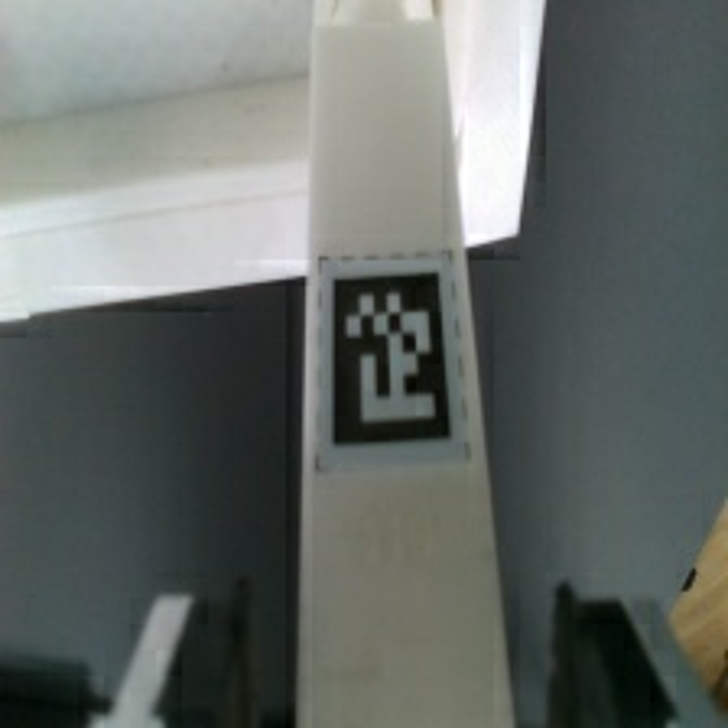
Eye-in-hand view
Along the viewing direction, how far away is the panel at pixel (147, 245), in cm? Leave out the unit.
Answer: 17.4
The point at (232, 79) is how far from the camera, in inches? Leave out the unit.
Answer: 6.9
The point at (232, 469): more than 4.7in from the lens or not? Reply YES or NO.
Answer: YES
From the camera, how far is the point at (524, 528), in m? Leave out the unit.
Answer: 0.319
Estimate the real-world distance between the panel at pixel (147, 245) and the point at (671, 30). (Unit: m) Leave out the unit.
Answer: 0.184
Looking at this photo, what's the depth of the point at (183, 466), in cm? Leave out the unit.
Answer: 27.9
